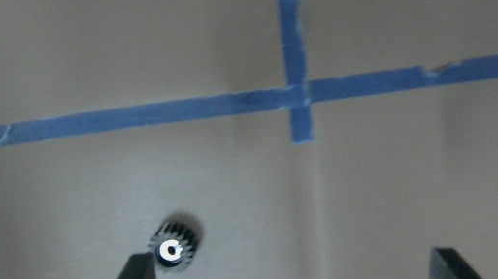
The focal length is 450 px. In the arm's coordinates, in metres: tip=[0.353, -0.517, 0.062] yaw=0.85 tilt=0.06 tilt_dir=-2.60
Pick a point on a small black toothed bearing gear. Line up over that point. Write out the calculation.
Small black toothed bearing gear: pixel (173, 245)
Going straight down, the gripper lands at: (288, 208)
Error right in the image ≈ -0.056 m
Error up in the image ≈ -0.018 m
Image right, in the arm's axes = (cos(yaw), sin(yaw)) = (cos(0.85), sin(0.85)) = (0.660, 0.751)
Image up, in the arm's axes = (-sin(yaw), cos(yaw)) = (-0.751, 0.660)
Move = error right · image right + error up · image up = -0.056 · (0.660, 0.751) + (-0.018) · (-0.751, 0.660) = (-0.023, -0.054) m
New position = tip + move = (0.353, -0.517) + (-0.023, -0.054) = (0.330, -0.571) m
Length of the move = √((-0.023)² + (-0.054)²) = 0.059 m
Lined up already (within 0.02 m)? 0.059 ≥ 0.02, so no
